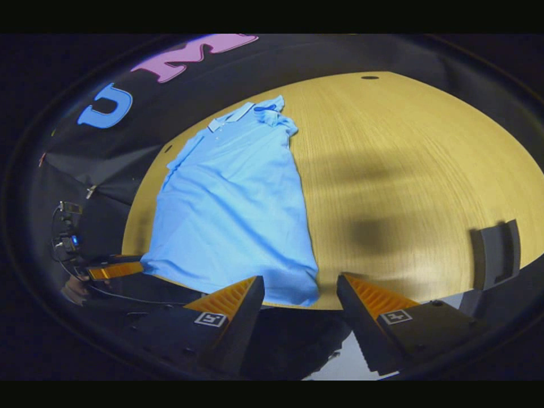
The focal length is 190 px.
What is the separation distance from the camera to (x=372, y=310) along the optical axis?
0.237ft

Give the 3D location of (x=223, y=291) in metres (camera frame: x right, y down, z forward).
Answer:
(-0.037, 0.070, 0.112)

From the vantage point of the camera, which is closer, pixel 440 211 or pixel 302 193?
pixel 440 211

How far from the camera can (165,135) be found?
0.71 meters

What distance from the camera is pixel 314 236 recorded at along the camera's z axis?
7.55 inches

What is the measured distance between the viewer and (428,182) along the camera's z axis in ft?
0.49

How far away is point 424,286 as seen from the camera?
106 millimetres

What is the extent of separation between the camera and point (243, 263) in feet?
0.70

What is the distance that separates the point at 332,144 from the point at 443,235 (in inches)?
8.23

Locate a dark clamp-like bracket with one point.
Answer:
[495, 254]

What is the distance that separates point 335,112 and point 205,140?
0.37m

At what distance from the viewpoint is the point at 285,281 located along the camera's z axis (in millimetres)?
176

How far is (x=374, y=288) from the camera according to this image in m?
0.10

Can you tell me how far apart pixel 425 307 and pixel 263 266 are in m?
0.17

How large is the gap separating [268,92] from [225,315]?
2.327 ft

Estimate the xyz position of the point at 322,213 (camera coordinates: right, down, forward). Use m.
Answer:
(0.058, 0.013, 0.201)

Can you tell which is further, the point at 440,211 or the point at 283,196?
the point at 283,196

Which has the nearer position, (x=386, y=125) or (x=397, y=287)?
(x=397, y=287)
